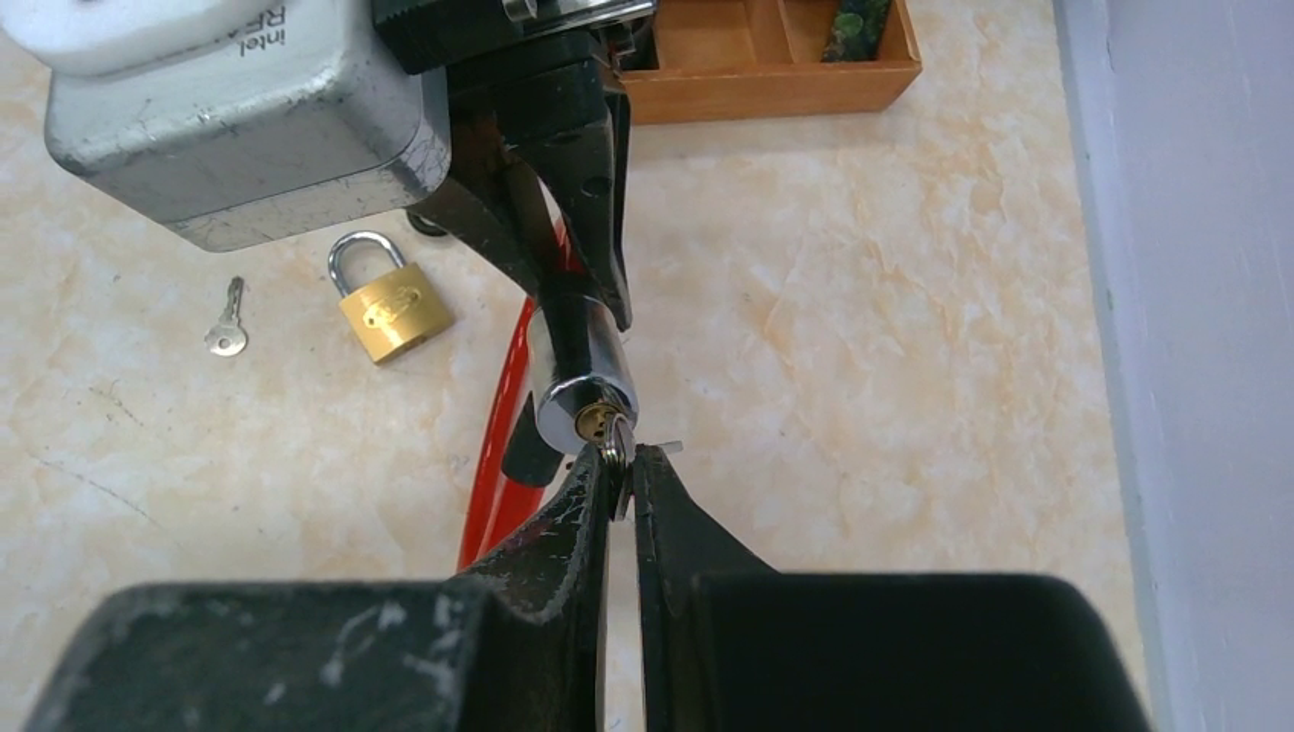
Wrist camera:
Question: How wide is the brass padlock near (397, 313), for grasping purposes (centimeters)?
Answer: Around 4.7cm across.

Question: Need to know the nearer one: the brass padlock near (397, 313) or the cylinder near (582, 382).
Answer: Going with the cylinder.

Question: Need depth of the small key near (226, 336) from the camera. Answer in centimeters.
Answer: Its depth is about 35.2cm.

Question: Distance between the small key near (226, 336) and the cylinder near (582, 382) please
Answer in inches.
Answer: Around 11.5in, point to point.

